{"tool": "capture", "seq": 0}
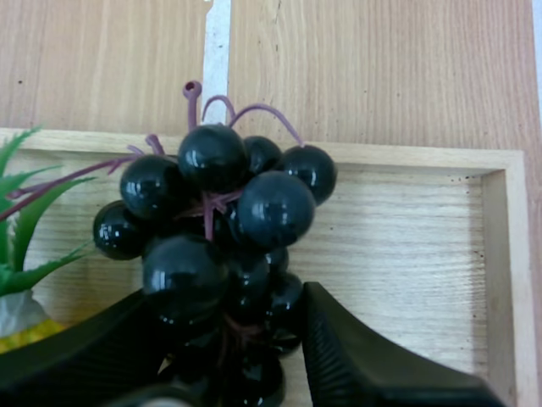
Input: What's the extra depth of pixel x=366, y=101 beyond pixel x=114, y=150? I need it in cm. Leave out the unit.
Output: 2.6
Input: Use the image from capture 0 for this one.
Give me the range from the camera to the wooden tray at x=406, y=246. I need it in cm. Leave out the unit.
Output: 14.2
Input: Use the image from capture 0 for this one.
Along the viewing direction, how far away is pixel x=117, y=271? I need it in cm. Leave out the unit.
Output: 14.1
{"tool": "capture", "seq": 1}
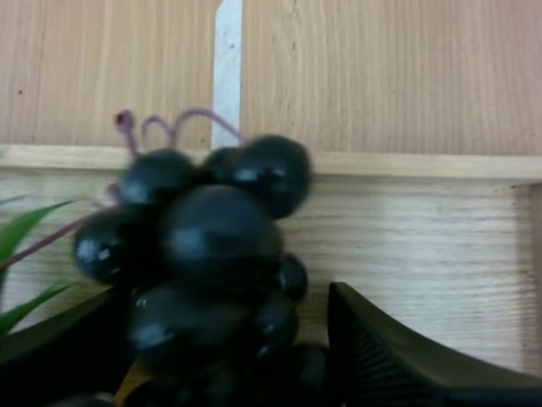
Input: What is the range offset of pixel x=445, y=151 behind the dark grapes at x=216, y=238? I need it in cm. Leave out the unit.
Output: 6.0
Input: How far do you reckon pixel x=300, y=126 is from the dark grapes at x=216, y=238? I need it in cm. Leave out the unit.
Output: 8.0
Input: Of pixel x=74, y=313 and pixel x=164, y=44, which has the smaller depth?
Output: pixel x=74, y=313
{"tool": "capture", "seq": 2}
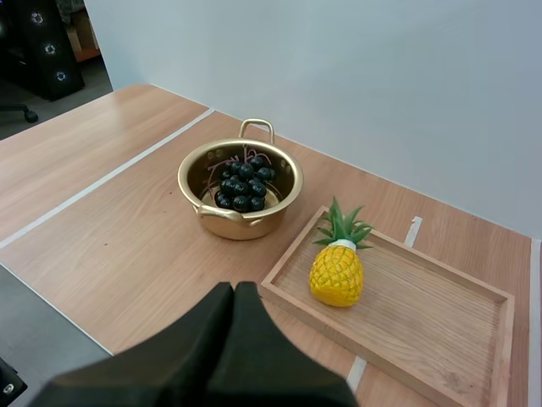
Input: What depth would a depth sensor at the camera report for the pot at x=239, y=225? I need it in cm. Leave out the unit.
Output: 40.2
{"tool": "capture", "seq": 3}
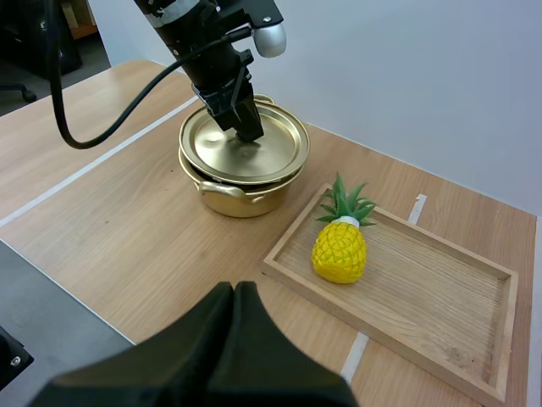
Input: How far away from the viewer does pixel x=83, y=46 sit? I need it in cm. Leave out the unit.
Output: 196.8
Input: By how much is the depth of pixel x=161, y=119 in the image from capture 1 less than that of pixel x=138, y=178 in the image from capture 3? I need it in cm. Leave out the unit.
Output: 33.9
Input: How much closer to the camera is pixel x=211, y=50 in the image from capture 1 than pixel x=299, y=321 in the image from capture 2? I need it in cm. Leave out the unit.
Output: 22.6
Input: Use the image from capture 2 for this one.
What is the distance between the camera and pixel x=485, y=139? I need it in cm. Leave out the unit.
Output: 44.5
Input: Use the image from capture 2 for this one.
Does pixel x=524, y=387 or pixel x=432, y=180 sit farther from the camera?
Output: pixel x=432, y=180
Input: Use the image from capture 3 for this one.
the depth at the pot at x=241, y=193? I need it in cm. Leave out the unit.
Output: 37.0
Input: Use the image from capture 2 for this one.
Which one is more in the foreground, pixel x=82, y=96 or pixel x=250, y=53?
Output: pixel x=250, y=53
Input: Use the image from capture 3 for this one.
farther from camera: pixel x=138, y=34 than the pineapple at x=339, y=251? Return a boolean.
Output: True
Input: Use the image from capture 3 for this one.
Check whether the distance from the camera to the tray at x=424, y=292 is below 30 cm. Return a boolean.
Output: False
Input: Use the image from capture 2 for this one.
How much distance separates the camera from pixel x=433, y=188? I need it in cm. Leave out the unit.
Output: 52.8
